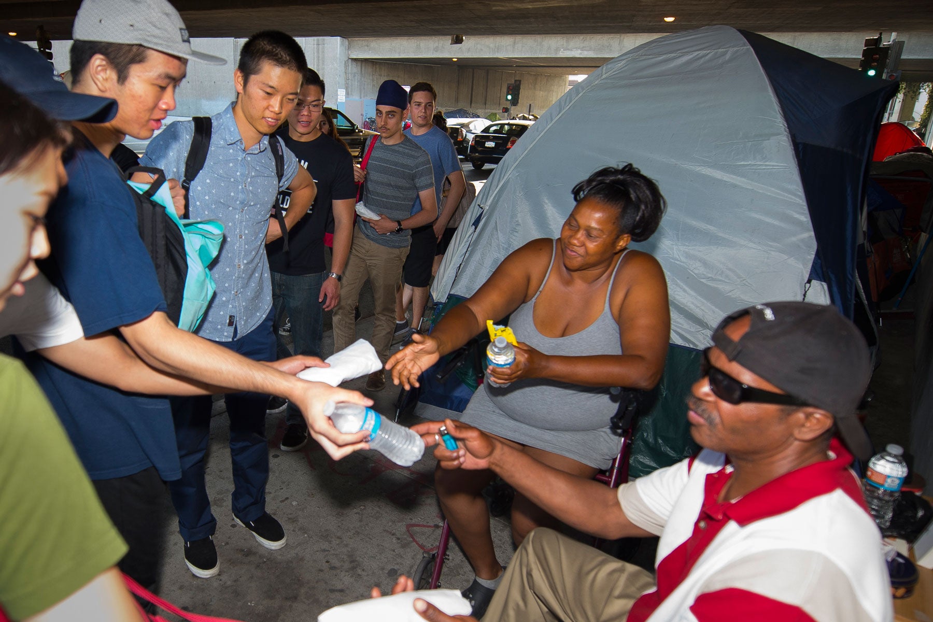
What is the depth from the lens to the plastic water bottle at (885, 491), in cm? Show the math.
Opposite edges: (901, 446), (875, 522)
Physical span parallel to the image plane ≈ 25.0 cm
Span in the image = sqrt((901 - 875)^2 + (522 - 446)^2) = 80 px
Focal length ≈ 610 px
Depth = focal length * physical span / span in the image = 610 * 25.0 / 80 = 190.6 cm
